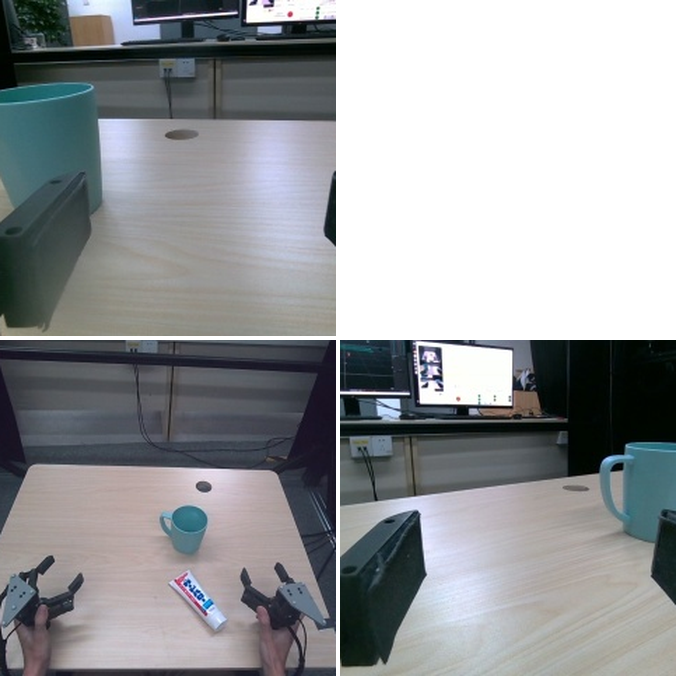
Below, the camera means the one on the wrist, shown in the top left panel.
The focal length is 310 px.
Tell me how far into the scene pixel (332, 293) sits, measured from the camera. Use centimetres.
16.6 centimetres

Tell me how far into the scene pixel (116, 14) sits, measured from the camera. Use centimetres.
225.2 centimetres

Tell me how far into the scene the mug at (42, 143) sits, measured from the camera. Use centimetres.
21.0 centimetres

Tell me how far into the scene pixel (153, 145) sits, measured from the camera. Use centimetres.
41.4 centimetres

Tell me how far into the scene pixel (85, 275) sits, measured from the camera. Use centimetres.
19.4 centimetres

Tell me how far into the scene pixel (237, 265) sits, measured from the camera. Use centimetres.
19.2 centimetres

